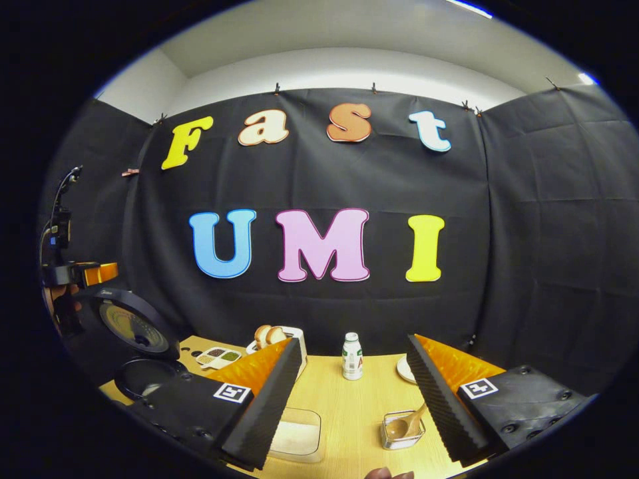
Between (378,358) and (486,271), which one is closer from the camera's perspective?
(378,358)

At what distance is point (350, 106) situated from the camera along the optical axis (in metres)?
0.85

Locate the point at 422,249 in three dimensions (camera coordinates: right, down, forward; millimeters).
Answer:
(415, 47, 797)

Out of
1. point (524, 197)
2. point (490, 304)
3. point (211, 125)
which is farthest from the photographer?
point (211, 125)

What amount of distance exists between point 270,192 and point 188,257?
486 mm

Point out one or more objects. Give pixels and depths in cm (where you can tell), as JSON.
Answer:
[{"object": "small bottle", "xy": [352, 356], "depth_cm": 52.4}, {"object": "chopstick holder", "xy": [402, 429]}, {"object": "wooden table", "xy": [350, 406], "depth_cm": 40.2}, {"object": "toaster", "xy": [299, 335]}]

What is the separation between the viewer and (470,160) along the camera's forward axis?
2.613ft

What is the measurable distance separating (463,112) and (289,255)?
129.8cm

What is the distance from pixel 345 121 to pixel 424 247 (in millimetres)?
735

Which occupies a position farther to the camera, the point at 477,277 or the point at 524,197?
the point at 477,277

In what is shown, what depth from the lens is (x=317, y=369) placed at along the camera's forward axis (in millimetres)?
613

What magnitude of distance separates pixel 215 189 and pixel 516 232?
1.34 metres

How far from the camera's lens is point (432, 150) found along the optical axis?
0.81 meters

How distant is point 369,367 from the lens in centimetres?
59.7

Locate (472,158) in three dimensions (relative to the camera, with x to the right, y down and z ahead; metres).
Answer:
(0.749, -0.476, 0.796)

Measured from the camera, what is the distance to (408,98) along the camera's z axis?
83.1 centimetres

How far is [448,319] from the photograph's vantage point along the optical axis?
0.78 m

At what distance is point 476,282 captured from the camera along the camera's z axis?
0.78 m
